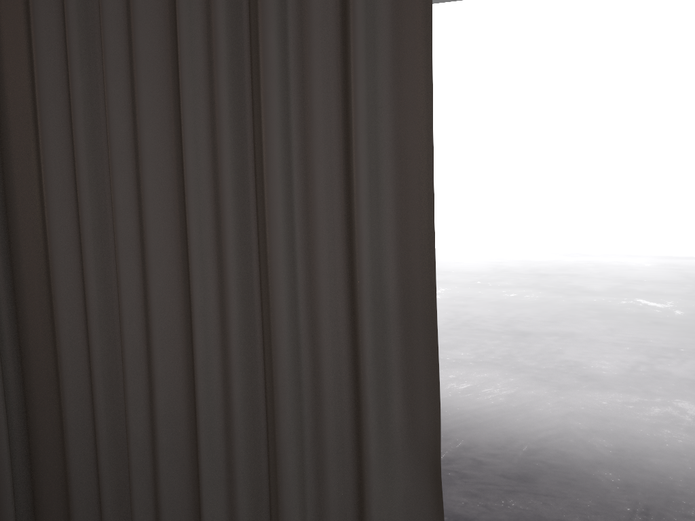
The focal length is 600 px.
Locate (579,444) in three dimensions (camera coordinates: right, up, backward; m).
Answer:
(0.85, -0.79, -2.21)

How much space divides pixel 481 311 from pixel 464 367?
1.25m

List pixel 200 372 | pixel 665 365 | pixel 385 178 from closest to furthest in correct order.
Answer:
pixel 385 178, pixel 200 372, pixel 665 365

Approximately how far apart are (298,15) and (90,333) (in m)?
0.51

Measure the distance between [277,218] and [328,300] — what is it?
11cm

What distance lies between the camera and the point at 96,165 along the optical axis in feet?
2.65

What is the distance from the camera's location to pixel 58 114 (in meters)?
0.81

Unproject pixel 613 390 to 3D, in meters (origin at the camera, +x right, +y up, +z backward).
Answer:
(1.21, -0.73, -2.74)

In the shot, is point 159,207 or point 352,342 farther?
point 159,207

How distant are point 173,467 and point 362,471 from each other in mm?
269

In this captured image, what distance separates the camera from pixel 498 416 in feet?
8.11

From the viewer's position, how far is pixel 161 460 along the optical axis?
78cm

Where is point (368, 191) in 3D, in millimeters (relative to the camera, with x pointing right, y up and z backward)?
(22, 41, -636)

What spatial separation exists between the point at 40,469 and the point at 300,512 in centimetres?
44

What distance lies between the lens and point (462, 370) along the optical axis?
9.96ft

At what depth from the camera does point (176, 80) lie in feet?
2.41

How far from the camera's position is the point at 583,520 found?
174cm

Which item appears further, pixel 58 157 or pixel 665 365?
pixel 665 365

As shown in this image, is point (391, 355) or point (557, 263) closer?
point (391, 355)

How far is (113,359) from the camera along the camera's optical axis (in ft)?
2.74

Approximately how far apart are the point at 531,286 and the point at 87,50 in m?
4.77

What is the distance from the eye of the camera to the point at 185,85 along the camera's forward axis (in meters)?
0.72

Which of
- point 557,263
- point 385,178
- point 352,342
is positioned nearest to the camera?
point 385,178
